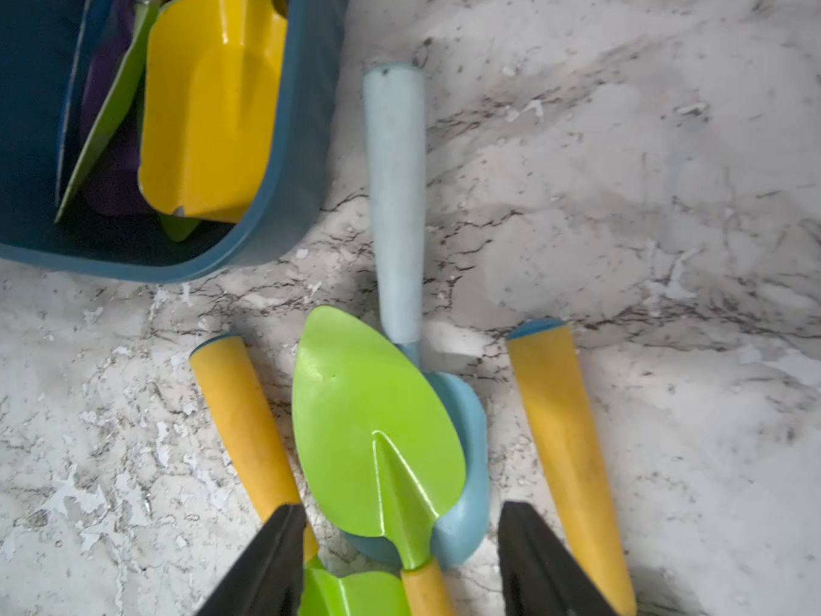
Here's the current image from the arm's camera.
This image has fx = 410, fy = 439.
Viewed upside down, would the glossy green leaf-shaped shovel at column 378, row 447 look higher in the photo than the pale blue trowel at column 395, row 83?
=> yes
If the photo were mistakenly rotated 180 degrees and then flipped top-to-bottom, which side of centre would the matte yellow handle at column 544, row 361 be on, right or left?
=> left
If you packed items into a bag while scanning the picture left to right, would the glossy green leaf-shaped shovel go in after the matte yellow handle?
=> no
